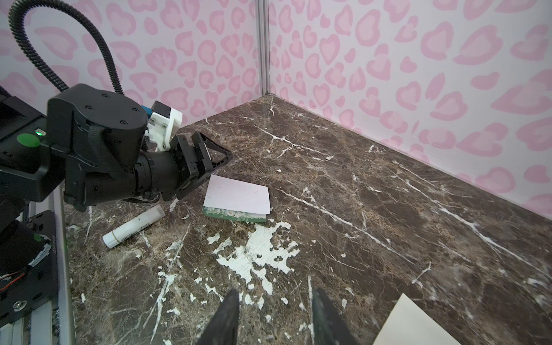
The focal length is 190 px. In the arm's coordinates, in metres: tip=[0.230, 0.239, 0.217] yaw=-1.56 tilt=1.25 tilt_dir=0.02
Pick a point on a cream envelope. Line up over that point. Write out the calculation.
Cream envelope: pixel (415, 323)
Spot straight below the gripper: (278, 341)
Gap right in the picture ≈ 0.183 m
Gap up in the picture ≈ 0.014 m
Picture right, in the arm's axes = (cos(yaw), sin(yaw)) = (cos(-1.56), sin(-1.56)) = (0.011, -1.000)
Picture up, in the arm's axes = (-sin(yaw), cos(yaw)) = (1.000, 0.011)
Move = gap right * picture right + gap up * picture up = 0.183 * (0.011, -1.000) + 0.014 * (1.000, 0.011) = (0.016, -0.183) m
Goal = tip + move = (0.230, 0.239) + (0.016, -0.183) = (0.246, 0.056) m
Length of the move = sqrt(0.016^2 + (-0.183)^2) = 0.184 m
Lined up before the move (within 0.02 m)? 0.184 >= 0.02, so no
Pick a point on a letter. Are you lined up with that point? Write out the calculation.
Letter: pixel (237, 195)
Spot straight below the gripper: (278, 341)
Gap right in the picture ≈ -0.076 m
Gap up in the picture ≈ 0.212 m
Picture right, in the arm's axes = (cos(yaw), sin(yaw)) = (cos(-1.56), sin(-1.56)) = (0.011, -1.000)
Picture up, in the arm's axes = (-sin(yaw), cos(yaw)) = (1.000, 0.011)
Move = gap right * picture right + gap up * picture up = -0.076 * (0.011, -1.000) + 0.212 * (1.000, 0.011) = (0.211, 0.078) m
Goal = tip + move = (0.230, 0.239) + (0.211, 0.078) = (0.441, 0.317) m
Length of the move = sqrt(0.211^2 + 0.078^2) = 0.225 m
Lined up (within 0.02 m)? 0.225 >= 0.02, so no
